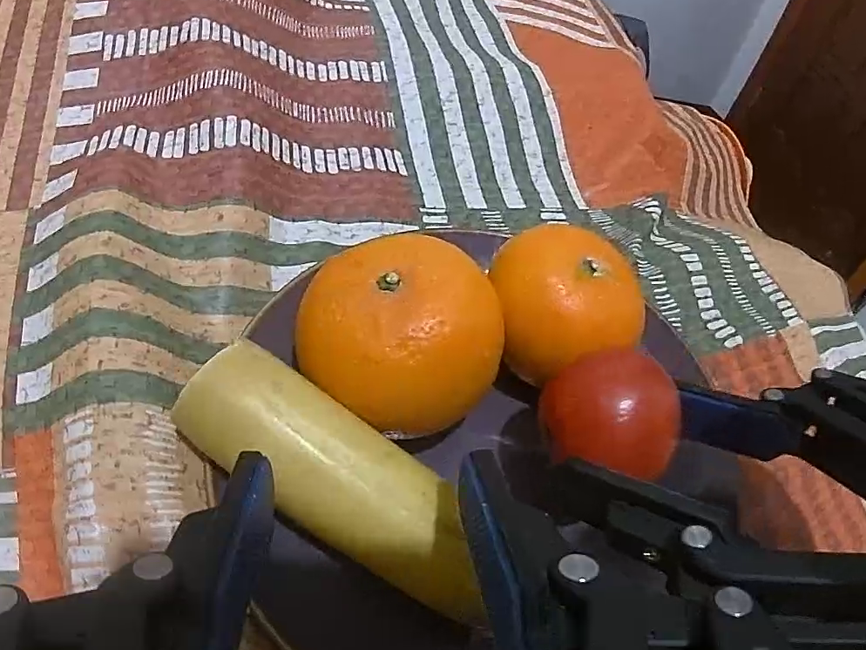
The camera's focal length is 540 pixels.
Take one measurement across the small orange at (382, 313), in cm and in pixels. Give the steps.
Real size ~ 6.4 cm
Edges: (319, 269), (488, 388)
Size in pixels = sqrt((488 - 319)**2 + (388 - 269)**2) = 207 px
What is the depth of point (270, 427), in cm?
13.4
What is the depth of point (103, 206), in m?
0.19
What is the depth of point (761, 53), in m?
1.43
